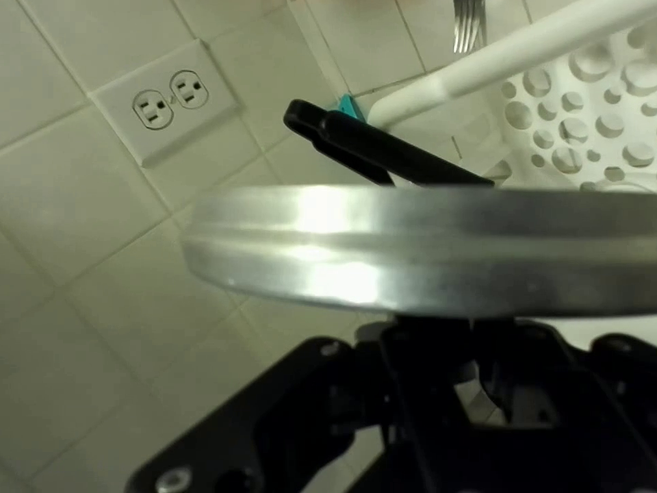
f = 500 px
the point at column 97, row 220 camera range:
433 millimeters
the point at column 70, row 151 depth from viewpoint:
420 millimeters
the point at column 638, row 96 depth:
310 millimeters
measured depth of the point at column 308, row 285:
103 millimeters
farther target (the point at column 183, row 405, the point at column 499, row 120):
The point at column 183, row 405
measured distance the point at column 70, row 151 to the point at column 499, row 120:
349 millimeters
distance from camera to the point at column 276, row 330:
536 millimeters
